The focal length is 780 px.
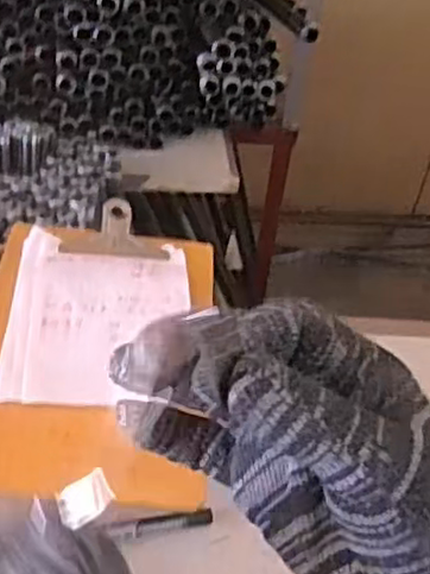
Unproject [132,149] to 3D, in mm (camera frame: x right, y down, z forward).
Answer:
(-110, -183, 1046)

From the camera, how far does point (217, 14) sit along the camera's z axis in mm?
970

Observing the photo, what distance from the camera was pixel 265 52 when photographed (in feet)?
3.30

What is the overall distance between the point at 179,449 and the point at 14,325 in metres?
0.37

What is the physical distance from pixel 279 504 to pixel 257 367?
0.240ft

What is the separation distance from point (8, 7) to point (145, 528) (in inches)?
24.51

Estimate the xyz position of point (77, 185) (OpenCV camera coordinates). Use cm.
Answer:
(-16.1, -11.8, 91.8)

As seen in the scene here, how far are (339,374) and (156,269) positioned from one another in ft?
1.51

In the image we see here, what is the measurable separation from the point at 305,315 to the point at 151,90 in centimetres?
78.6

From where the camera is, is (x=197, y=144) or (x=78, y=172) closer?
(x=78, y=172)

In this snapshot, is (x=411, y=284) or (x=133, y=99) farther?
(x=411, y=284)

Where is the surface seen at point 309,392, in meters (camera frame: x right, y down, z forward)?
(0.030, 0.034, 0.248)

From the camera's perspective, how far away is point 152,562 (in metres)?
0.62

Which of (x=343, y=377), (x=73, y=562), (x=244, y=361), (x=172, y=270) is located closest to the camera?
(x=73, y=562)

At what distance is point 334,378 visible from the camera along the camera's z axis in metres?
0.27

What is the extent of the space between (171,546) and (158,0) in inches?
24.78

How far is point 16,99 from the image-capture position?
3.267 feet

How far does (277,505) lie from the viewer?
0.29 metres

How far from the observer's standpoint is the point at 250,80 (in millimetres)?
1002

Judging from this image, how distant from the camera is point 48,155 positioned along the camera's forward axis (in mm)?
936

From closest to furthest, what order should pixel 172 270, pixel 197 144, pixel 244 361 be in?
pixel 244 361, pixel 172 270, pixel 197 144

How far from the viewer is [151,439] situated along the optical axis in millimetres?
307

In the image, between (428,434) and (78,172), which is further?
(78,172)
